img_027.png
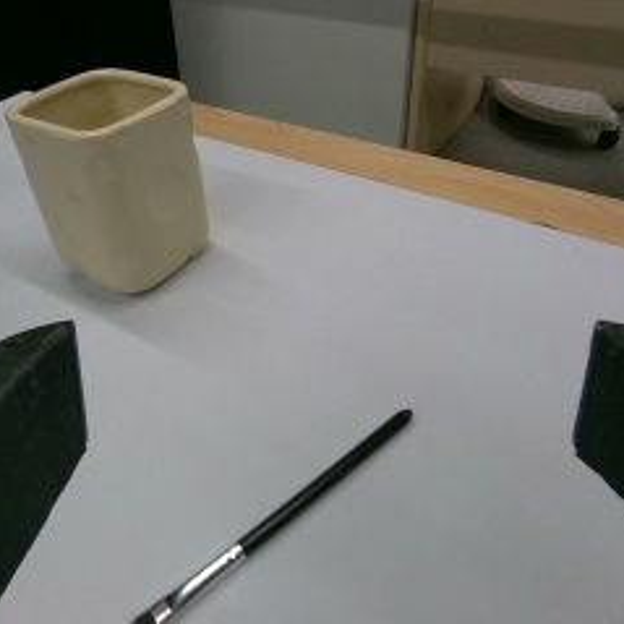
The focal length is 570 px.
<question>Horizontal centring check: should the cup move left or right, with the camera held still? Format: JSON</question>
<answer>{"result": "right"}</answer>
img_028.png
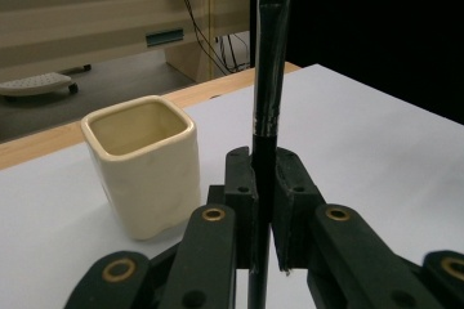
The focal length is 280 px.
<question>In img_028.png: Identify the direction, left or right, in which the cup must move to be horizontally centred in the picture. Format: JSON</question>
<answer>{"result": "right"}</answer>
